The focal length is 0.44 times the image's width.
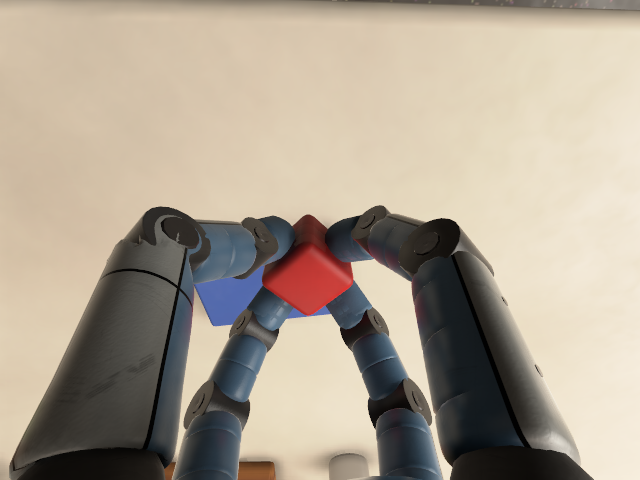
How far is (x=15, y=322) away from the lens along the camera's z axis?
1.145 ft

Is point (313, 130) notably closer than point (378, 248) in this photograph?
No

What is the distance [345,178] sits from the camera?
265 millimetres

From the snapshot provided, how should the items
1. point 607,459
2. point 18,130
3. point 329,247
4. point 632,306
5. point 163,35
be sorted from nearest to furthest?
point 329,247
point 163,35
point 18,130
point 632,306
point 607,459

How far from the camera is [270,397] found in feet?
1.436

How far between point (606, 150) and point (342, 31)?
9.69 inches

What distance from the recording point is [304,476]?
577 millimetres

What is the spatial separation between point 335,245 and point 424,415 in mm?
71

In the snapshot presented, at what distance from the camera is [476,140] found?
0.820ft

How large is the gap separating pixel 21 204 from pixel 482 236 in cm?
43.9

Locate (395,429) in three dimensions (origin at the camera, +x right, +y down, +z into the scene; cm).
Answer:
(2.6, 6.4, 10.1)

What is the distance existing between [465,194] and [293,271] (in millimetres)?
220

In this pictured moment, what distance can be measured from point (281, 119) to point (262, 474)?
0.585m

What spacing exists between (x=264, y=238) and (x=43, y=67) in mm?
249

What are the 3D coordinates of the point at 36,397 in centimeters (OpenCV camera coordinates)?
(-40.7, 22.6, 42.7)

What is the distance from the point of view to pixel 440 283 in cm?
6.4

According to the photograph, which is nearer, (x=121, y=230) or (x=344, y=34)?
(x=344, y=34)

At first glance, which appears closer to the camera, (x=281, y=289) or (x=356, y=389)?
(x=281, y=289)

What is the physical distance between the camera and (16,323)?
0.350 metres

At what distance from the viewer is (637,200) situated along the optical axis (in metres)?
0.282

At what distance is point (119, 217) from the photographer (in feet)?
0.921

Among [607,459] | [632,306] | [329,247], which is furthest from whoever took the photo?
[607,459]

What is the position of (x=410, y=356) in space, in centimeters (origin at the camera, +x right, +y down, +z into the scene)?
(12.0, 15.5, 39.5)
